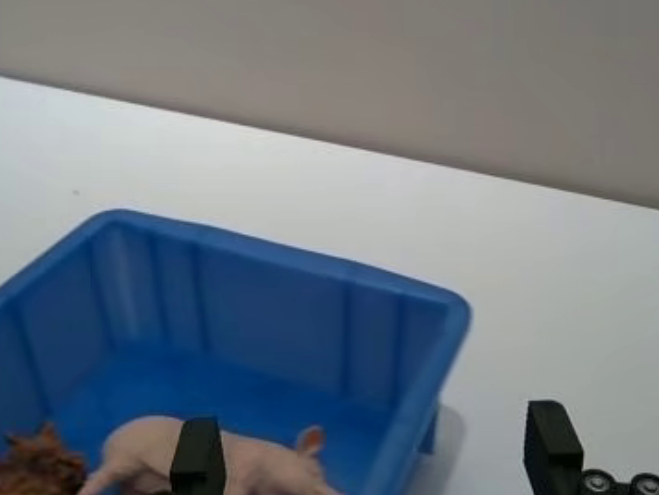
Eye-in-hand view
Q: How far away does the surface at <658, 54> sit from the point where this was shot?
A: ~43.8 cm
Q: What's the depth to the surface at <587, 143>?
A: ~48.4 cm
Q: camera to the surface at <251, 368> distance pls
A: ~34.9 cm
Q: Checking: how far is the surface at <323, 45> from the surface at <251, 368>?
A: ~26.7 cm
Q: Need to know if the surface at <323, 45> is further from the camera than the surface at <316, 405>. True or false?
A: true
